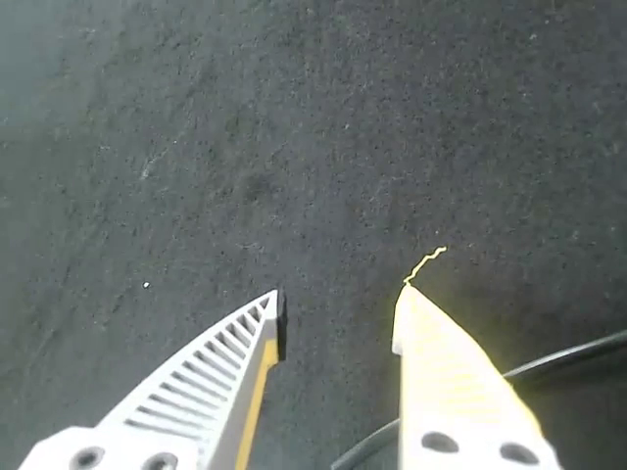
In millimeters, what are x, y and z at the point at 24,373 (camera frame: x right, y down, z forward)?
(-124, 64, 199)

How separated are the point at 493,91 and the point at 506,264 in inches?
2.53

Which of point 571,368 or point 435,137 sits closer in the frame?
point 571,368

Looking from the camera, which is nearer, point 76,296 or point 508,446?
point 508,446

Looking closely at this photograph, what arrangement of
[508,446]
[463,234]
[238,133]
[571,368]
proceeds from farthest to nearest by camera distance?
[238,133], [463,234], [571,368], [508,446]

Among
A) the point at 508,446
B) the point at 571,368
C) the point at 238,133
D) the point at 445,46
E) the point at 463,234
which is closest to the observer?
the point at 508,446

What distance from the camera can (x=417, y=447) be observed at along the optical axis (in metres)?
0.07

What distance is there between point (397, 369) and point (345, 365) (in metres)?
0.02

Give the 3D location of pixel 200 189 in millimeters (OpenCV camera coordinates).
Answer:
(-45, -17, 194)

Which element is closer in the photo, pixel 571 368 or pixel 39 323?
pixel 571 368

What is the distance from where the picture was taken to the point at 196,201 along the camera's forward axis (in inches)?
7.62

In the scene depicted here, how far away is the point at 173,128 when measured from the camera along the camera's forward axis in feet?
0.68

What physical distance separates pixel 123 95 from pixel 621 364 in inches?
9.14

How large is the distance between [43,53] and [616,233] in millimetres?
289

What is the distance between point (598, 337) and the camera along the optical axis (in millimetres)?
133

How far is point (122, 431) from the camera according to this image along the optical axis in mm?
79

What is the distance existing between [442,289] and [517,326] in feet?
0.08

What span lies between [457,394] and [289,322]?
86mm

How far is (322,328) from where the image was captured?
161 millimetres

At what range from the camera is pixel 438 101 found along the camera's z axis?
16.9 centimetres

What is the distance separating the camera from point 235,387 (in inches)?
3.59

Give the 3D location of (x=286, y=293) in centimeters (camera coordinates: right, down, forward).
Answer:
(-0.6, 2.4, 16.9)

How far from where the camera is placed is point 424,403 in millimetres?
85
